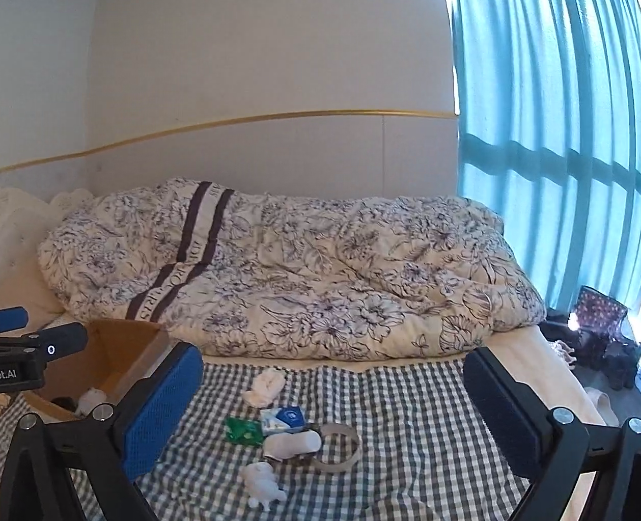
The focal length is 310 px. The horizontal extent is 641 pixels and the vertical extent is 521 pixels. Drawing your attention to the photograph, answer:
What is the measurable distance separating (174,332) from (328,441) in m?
0.45

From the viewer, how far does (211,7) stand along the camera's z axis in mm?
1099

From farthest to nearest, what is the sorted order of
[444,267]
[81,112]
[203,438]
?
[81,112] → [444,267] → [203,438]

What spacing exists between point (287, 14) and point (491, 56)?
0.93 m

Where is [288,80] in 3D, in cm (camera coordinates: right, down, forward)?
(-14.4, -76.9, 118.5)

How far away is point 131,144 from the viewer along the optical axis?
1.36 meters

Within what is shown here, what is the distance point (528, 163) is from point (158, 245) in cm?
156.6

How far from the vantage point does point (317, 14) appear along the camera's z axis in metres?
1.06

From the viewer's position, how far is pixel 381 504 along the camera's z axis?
1.029ft

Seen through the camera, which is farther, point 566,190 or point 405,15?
point 566,190

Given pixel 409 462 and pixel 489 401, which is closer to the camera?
pixel 489 401

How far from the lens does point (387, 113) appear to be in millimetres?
1173

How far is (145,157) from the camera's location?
1371 millimetres

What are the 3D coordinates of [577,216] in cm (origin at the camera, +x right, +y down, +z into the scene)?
(133.0, -22.6, 122.1)

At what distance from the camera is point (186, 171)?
4.476ft

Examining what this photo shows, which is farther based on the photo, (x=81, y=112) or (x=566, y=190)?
(x=81, y=112)

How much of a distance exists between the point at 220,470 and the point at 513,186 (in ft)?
4.99

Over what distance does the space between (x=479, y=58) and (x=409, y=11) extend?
377 mm

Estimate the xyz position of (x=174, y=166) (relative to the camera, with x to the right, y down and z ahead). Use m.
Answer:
(-0.714, -0.453, 1.364)

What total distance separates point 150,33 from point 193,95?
1.748ft

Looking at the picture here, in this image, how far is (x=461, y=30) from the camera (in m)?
1.02

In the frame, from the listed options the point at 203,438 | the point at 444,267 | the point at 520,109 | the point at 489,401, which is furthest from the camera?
the point at 520,109

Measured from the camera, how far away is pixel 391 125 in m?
1.19
